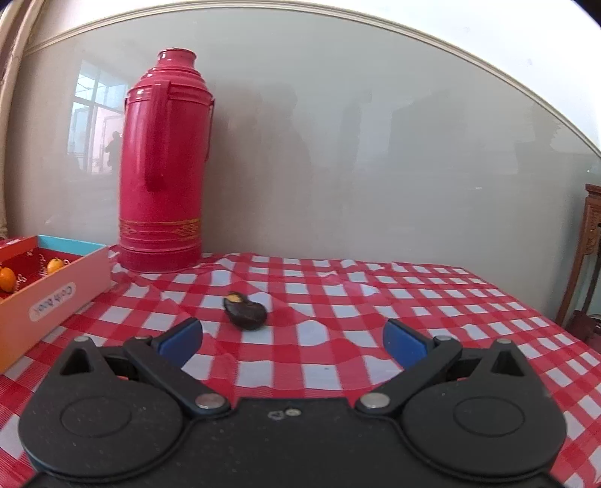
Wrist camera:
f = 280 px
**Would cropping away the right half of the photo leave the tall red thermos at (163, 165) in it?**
yes

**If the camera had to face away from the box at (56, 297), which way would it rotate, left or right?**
right

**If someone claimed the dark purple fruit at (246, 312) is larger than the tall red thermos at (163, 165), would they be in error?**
yes

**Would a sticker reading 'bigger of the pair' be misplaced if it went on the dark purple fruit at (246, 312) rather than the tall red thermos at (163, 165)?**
yes

